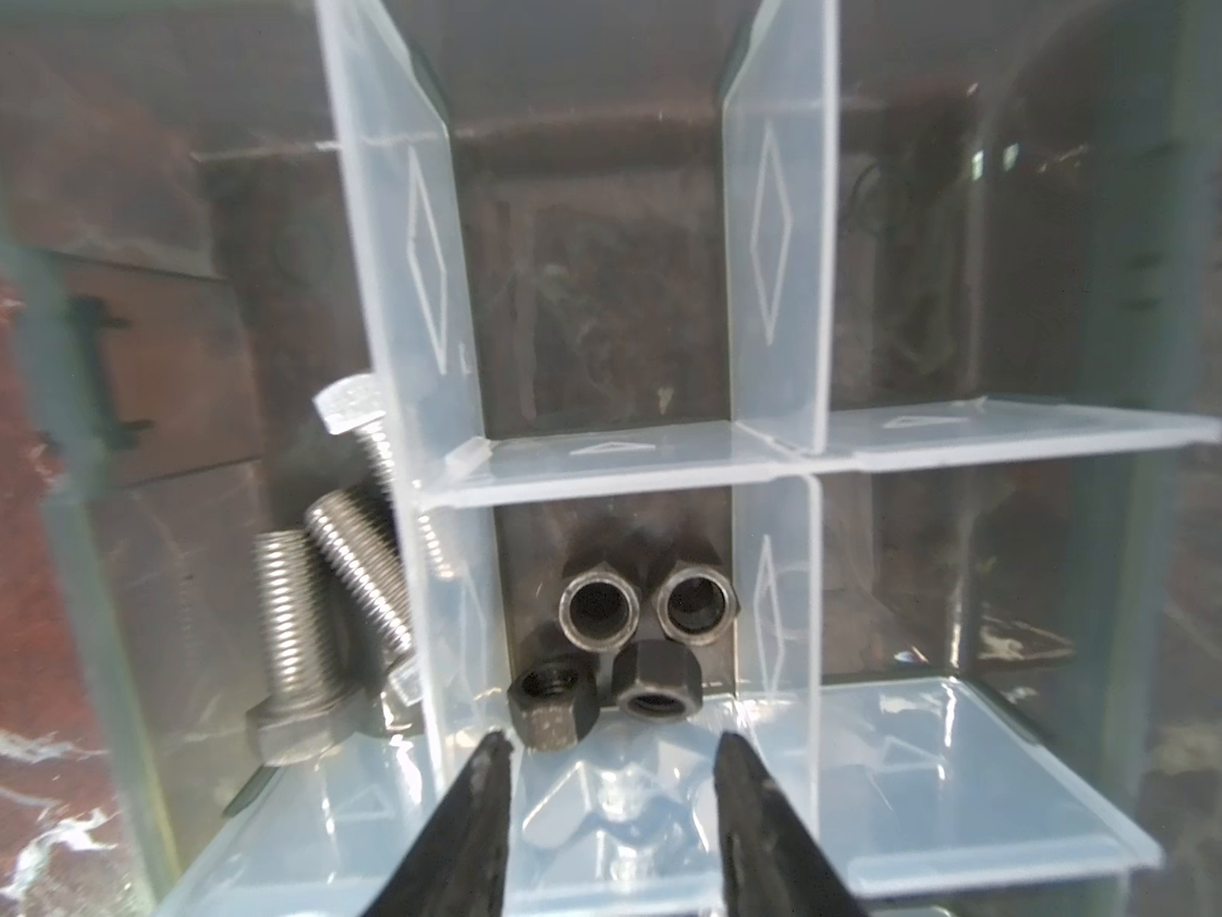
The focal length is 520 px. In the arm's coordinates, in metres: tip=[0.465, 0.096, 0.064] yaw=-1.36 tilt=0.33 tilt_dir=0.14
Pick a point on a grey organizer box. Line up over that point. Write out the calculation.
Grey organizer box: at (958, 807)
Going straight down, the gripper lands at: (611, 652)
Offset right in the picture ≈ 0.070 m
Offset up in the picture ≈ -0.017 m
Picture right, in the arm's axes = (cos(yaw), sin(yaw)) = (cos(-1.36), sin(-1.36)) = (0.209, -0.978)
Picture up, in the arm's axes = (-sin(yaw), cos(yaw)) = (0.978, 0.209)
Move = offset right * picture right + offset up * picture up = 0.070 * (0.209, -0.978) + (-0.017) * (0.978, 0.209) = (-0.002, -0.072) m
New position = tip + move = (0.465, 0.096) + (-0.002, -0.072) = (0.463, 0.024) m
Length of the move = sqrt((-0.002)^2 + (-0.072)^2) = 0.072 m
Lined up to begin with (within 0.02 m)? 0.072 >= 0.02, so no
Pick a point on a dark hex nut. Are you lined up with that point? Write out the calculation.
Dark hex nut: at (658, 670)
Going straight down, the gripper lands at: (611, 652)
Offset right in the picture ≈ 0.011 m
Offset up in the picture ≈ -0.002 m
Picture right, in the arm's axes = (cos(yaw), sin(yaw)) = (cos(-1.36), sin(-1.36)) = (0.209, -0.978)
Picture up, in the arm's axes = (-sin(yaw), cos(yaw)) = (0.978, 0.209)
Move = offset right * picture right + offset up * picture up = 0.011 * (0.209, -0.978) + (-0.002) * (0.978, 0.209) = (0.000, -0.011) m
New position = tip + move = (0.465, 0.096) + (0.000, -0.011) = (0.465, 0.085) m
Length of the move = sqrt(0.000^2 + (-0.011)^2) = 0.011 m
Lined up (within 0.02 m)? 0.011 < 0.02, so yes
